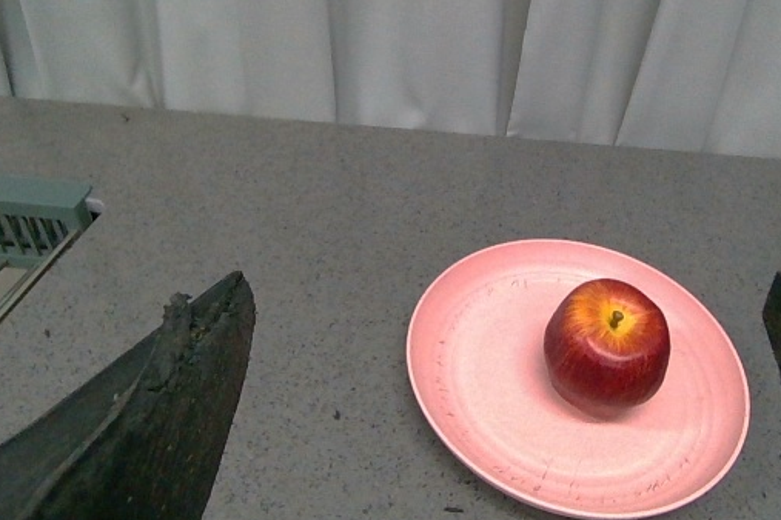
Would the apple make it through a 6.1 centimeters-wide passage?
a: No
b: Yes
Answer: a
